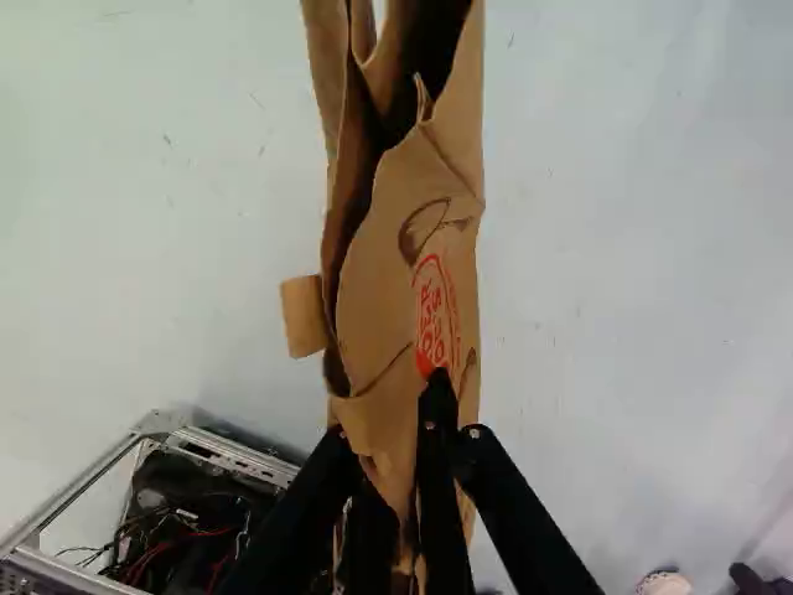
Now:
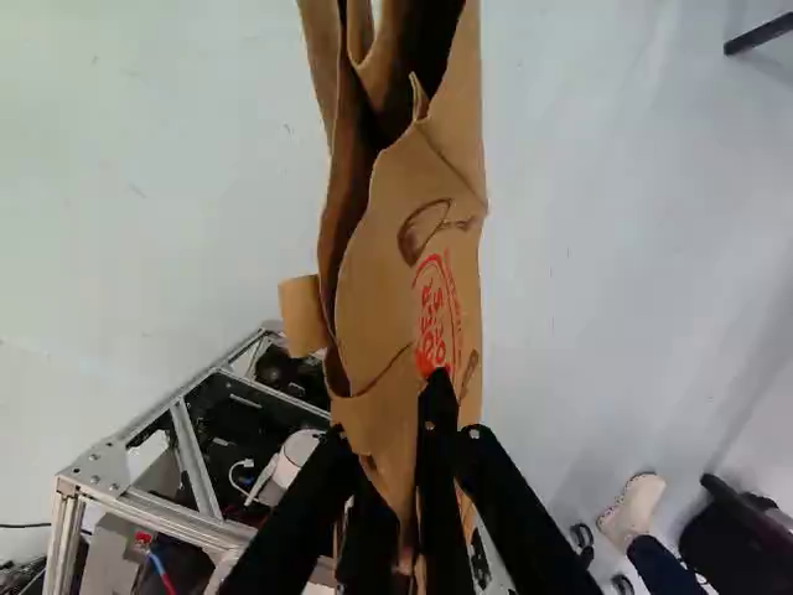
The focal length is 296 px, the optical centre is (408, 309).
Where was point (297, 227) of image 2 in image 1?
[196, 278]
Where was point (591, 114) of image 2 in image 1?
[617, 118]
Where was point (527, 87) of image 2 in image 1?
[523, 76]
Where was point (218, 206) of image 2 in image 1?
[83, 250]
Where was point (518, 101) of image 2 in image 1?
[510, 97]
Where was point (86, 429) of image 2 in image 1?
out of view
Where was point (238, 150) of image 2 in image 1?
[102, 173]
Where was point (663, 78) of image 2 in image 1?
[720, 68]
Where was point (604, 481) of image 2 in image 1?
[615, 581]
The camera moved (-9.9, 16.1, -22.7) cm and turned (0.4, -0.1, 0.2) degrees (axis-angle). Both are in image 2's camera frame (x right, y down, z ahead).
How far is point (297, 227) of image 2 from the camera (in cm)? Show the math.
Match in image 1: (196, 278)
Lens distortion: small
Corrected for the turn = (196, 278) rotated by (-0.4, 0.1, -0.2) degrees = (197, 281)
Disparity in x = 197 - 297 = -100 px
Pixels from centre = 197 - 408 = -211 px
Depth = (focal length * move right - pixels from centre * move ahead) / disparity = (296 * (-9.9) - (-211) * (-22.7)) / (-100) = (-2930.4 - 4789.7) / (-100) = -7720.1 / (-100) = 77.2 cm
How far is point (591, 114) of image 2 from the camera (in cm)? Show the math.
Match in image 1: (617, 118)
Lens distortion: small
Corrected for the turn = (617, 118) rotated by (-0.4, 0.1, -0.2) degrees = (616, 120)
Disparity in x = 616 - 591 = 25 px
Pixels from centre = 616 - 408 = 208 px
Depth = (focal length * move right - pixels from centre * move ahead) / disparity = (296 * (-9.9) - 208 * (-22.7)) / 25 = (-2930.4 - (-4721.6)) / 25 = 1791.2 / 25 = 71.6 cm
